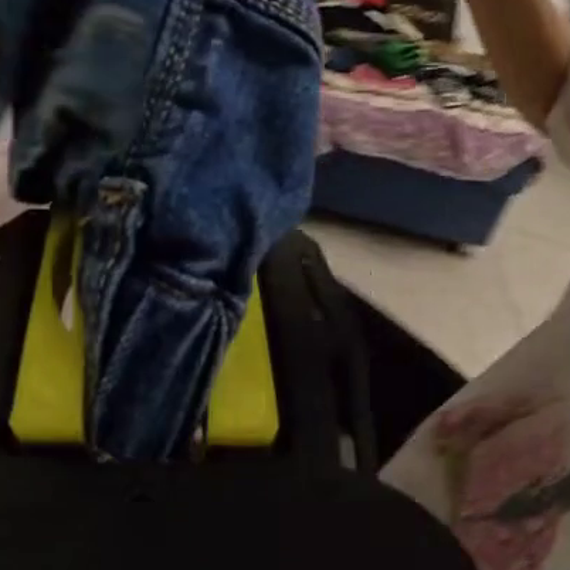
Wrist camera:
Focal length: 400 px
Operator: Is the spot at pixel (465, 230) located more distant from the camera compared to the spot at pixel (353, 58)?
Options: Yes | No
Robot: Yes
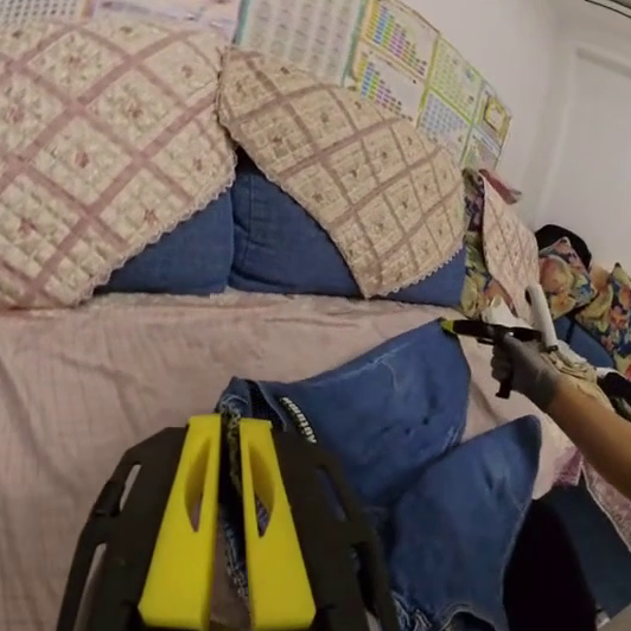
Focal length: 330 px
Operator: Is the spot at pixel (441, 241) located more distant from the camera compared to the spot at pixel (0, 373)?
Options: Yes | No
Robot: Yes
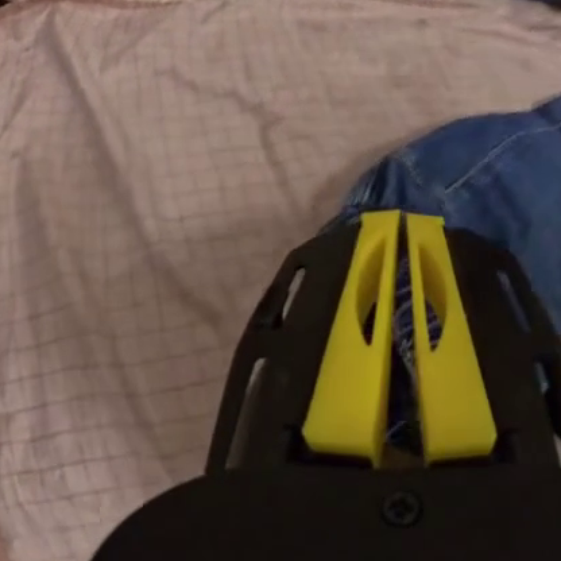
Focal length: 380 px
Operator: Is the spot at pixel (370, 103) located more distant from the camera compared to the spot at pixel (163, 244)?
Options: Yes | No
Robot: Yes
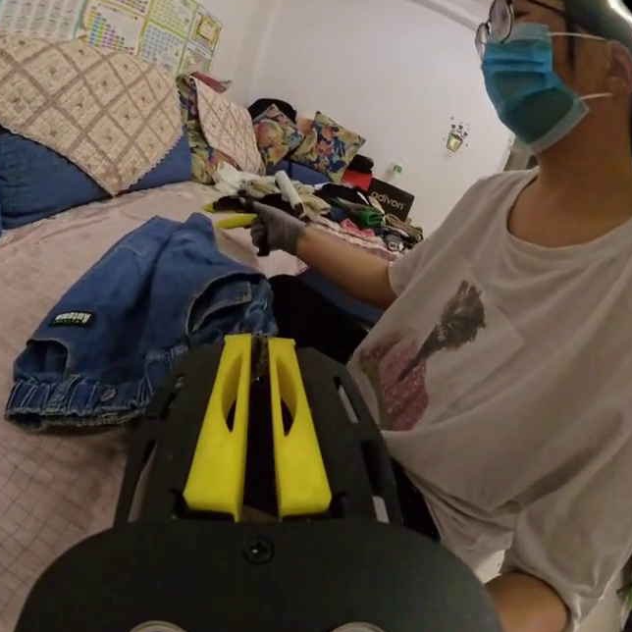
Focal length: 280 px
Operator: Is the spot at pixel (414, 190) located more distant from the camera compared to the spot at pixel (79, 121)?
Options: Yes | No
Robot: Yes
